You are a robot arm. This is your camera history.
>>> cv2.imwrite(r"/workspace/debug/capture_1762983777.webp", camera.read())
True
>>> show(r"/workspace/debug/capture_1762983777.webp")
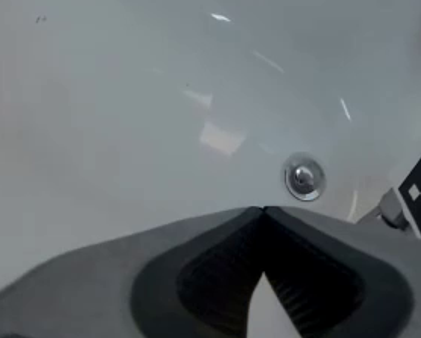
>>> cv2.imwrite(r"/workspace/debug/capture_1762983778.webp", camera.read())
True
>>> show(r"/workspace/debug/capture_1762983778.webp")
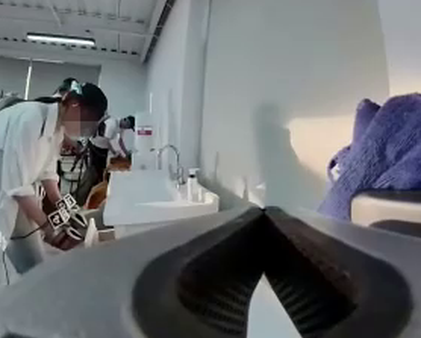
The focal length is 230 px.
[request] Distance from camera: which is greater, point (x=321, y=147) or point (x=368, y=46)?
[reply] Looking at point (x=321, y=147) and point (x=368, y=46), the one further back is point (x=321, y=147).
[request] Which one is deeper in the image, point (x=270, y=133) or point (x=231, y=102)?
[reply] Of point (x=231, y=102) and point (x=270, y=133), the one sitting further away is point (x=231, y=102).
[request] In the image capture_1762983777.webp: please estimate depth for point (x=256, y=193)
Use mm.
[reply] Point (x=256, y=193) appears at a camera distance of 329 millimeters.
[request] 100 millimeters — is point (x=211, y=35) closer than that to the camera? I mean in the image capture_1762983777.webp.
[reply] no
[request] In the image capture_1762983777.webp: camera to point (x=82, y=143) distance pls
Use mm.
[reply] The estimated depth of point (x=82, y=143) from the camera is 328 millimeters.
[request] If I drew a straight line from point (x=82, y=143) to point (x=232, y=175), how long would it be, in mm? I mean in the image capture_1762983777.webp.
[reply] A straight line from point (x=82, y=143) to point (x=232, y=175) would be 220 millimeters long.
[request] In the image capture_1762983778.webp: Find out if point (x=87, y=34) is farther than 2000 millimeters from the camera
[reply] yes
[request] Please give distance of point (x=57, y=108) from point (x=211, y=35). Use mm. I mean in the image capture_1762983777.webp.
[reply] Taking depth into account, point (x=57, y=108) and point (x=211, y=35) are 257 millimeters apart.
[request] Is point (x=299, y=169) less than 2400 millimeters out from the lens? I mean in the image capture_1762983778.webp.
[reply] yes
